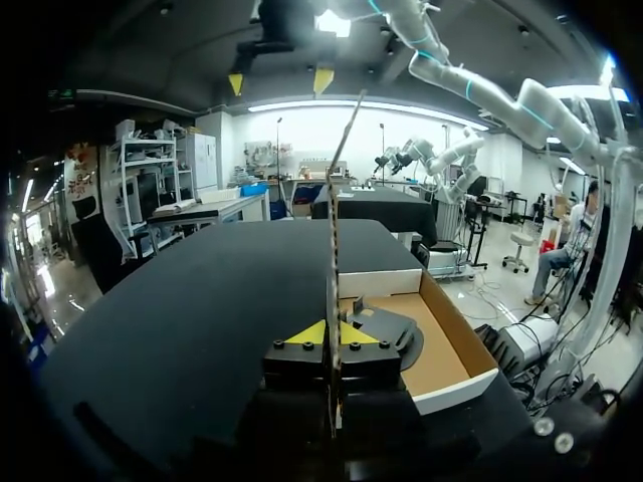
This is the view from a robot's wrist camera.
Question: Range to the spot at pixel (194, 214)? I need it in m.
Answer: The distance from the camera to the spot at pixel (194, 214) is 1.18 m.

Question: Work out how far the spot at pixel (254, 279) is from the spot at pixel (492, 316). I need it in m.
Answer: The distance of the spot at pixel (254, 279) from the spot at pixel (492, 316) is about 1.65 m.

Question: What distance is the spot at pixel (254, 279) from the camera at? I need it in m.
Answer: Relative to the camera, the spot at pixel (254, 279) sits at a depth of 0.37 m.

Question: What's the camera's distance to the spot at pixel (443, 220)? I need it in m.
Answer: Measured from the camera, the spot at pixel (443, 220) is 1.82 m away.

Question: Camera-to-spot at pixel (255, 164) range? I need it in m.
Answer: From the lens, the spot at pixel (255, 164) is about 4.40 m away.

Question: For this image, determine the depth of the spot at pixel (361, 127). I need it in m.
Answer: Relative to the camera, the spot at pixel (361, 127) sits at a depth of 4.04 m.

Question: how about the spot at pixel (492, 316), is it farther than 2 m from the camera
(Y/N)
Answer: N

